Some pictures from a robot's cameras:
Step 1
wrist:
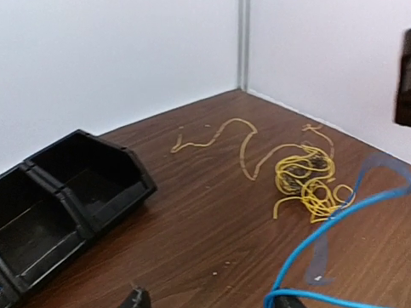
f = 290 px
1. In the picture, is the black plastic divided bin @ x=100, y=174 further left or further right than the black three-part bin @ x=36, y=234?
right
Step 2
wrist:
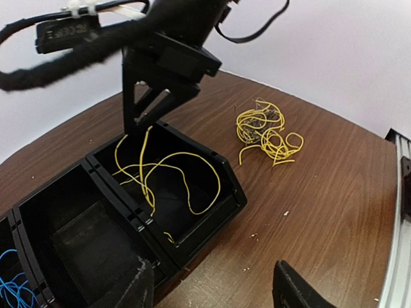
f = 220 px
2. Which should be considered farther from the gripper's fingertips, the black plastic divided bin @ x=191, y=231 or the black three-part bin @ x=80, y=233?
black three-part bin
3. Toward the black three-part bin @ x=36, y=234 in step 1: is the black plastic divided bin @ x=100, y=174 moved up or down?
down
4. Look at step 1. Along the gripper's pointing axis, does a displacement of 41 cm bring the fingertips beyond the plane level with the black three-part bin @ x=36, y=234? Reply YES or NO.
YES.
